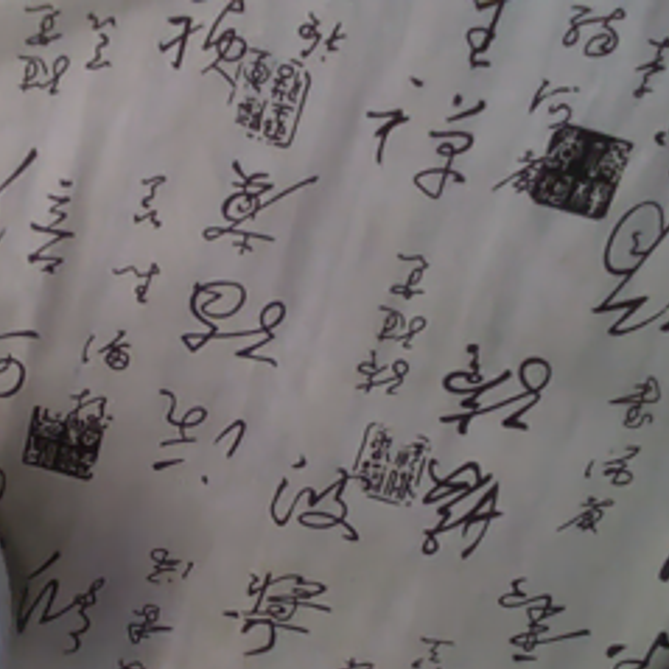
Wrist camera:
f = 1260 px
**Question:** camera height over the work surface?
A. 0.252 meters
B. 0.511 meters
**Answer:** B. 0.511 meters

